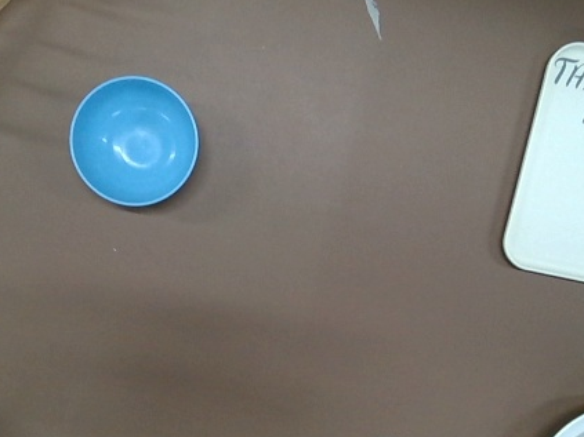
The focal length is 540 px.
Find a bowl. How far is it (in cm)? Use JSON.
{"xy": [133, 126], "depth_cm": 58.8}
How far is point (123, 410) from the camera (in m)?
0.639
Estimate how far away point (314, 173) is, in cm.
61.3
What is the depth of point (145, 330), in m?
0.629
